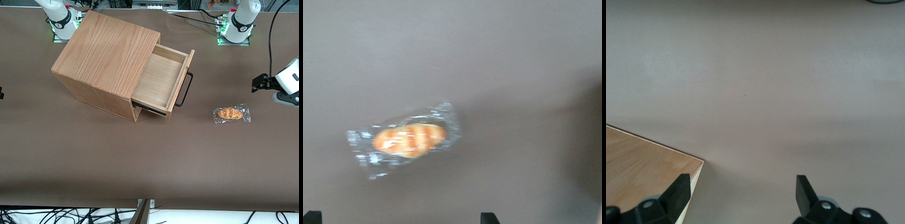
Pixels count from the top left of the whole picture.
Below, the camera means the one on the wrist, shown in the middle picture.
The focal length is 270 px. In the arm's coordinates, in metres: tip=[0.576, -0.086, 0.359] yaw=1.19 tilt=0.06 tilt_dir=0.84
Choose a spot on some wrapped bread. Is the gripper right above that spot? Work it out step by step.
Wrapped bread: pixel (405, 140)
Spot straight below the gripper: (401, 110)
Offset right in the picture ~ 0.006 m
Offset up in the picture ~ -0.053 m
Picture right, in the arm's axes = (cos(yaw), sin(yaw)) = (cos(1.19), sin(1.19)) = (0.372, 0.928)
Picture up, in the arm's axes = (-sin(yaw), cos(yaw)) = (-0.928, 0.372)
Move = offset right * picture right + offset up * picture up = 0.006 * (0.372, 0.928) + (-0.053) * (-0.928, 0.372) = (0.051, -0.014) m
Goal = tip + move = (0.576, -0.086) + (0.051, -0.014) = (0.627, -0.100) m
Length of the move = sqrt(0.051**2 + (-0.014)**2) = 0.053 m
Lined up (within 0.02 m)? 0.053 >= 0.02, so no
